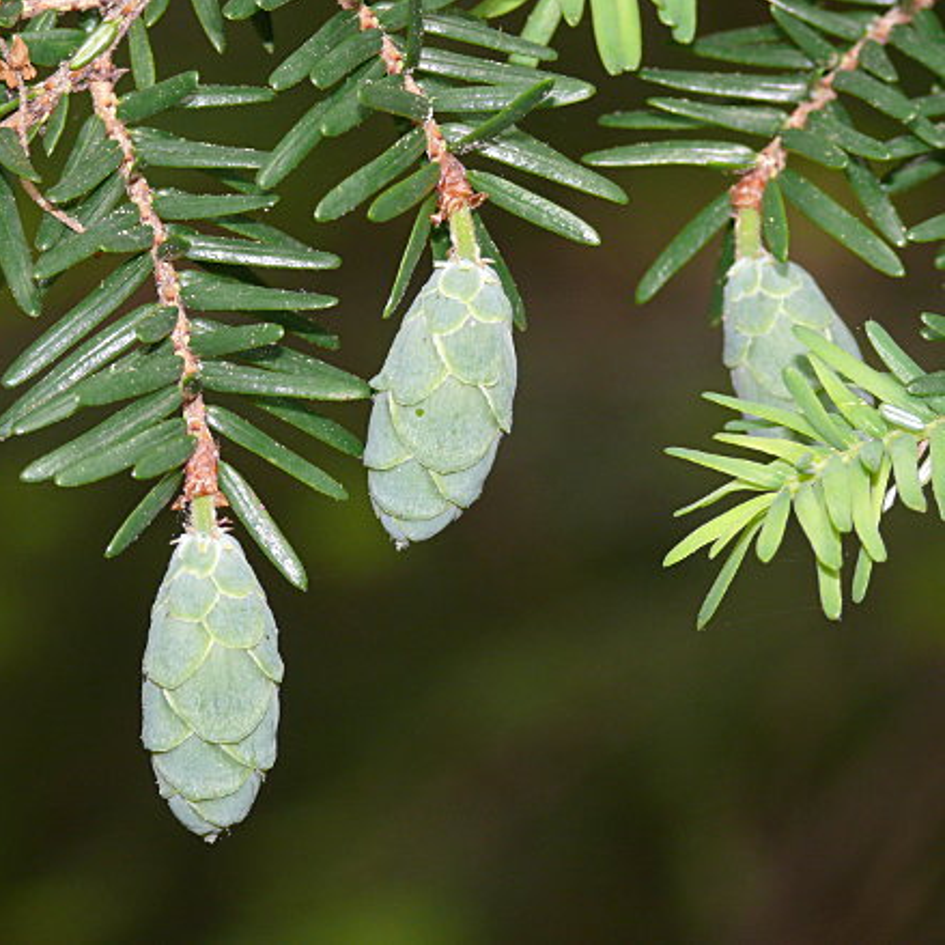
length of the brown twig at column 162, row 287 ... 2.9 centimetres
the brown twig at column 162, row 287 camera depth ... 13.7 centimetres
